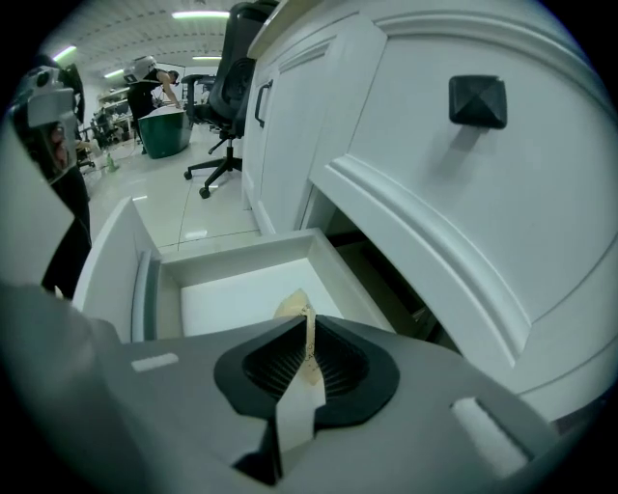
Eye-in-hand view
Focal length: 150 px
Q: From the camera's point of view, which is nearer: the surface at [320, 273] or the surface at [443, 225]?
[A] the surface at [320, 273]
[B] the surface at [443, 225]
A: [B]
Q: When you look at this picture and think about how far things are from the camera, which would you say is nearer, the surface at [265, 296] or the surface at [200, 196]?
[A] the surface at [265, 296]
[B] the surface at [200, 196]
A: [A]
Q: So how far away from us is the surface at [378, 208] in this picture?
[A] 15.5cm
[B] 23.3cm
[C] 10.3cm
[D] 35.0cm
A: [C]
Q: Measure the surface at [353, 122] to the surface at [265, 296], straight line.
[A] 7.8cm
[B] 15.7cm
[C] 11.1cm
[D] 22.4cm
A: [D]
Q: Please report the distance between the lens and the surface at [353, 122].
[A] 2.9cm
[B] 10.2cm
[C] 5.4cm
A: [B]
